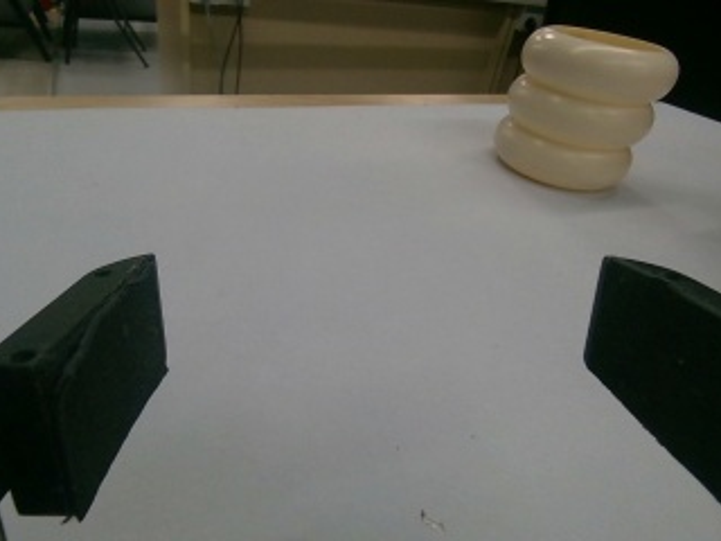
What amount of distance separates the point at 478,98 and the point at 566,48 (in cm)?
31.3

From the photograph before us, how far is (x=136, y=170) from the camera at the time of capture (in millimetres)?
298

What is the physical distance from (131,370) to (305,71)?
1.677 meters

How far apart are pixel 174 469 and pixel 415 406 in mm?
85

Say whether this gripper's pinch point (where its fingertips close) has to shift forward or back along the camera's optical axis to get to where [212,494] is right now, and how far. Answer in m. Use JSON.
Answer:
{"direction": "forward", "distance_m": 0.027}

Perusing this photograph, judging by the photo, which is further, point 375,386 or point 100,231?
point 100,231

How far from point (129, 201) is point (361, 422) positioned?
0.186 metres

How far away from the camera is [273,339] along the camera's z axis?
0.645ft

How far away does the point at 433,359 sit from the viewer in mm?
204

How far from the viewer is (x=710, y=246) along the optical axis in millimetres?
341

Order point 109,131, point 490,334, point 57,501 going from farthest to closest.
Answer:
point 109,131 > point 490,334 > point 57,501

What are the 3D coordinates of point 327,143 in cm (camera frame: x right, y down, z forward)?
(-2.6, -10.1, 38.6)

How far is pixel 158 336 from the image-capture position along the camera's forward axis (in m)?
0.090

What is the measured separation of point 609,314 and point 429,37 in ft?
6.074

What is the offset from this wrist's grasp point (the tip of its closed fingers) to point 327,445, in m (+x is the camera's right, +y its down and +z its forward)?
(-0.012, 0.056, 0.049)

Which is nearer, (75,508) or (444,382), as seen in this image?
(75,508)

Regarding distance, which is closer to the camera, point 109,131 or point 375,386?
point 375,386

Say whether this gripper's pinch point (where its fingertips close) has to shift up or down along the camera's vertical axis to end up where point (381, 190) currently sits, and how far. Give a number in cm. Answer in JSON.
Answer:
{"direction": "up", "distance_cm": 5.6}

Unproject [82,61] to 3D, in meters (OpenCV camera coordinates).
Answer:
(-1.648, -1.236, 2.764)

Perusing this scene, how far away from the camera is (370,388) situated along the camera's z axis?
0.605 ft

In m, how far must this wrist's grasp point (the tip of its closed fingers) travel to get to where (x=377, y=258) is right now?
0.149

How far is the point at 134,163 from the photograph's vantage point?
0.305 m

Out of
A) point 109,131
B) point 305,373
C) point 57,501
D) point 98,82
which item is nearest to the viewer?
point 57,501

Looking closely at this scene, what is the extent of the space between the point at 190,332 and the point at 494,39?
6.480 ft

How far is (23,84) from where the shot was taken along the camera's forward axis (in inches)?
94.00

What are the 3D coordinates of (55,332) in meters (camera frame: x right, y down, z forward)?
(-0.042, 0.009, 0.064)

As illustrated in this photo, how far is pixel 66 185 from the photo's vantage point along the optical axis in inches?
10.57
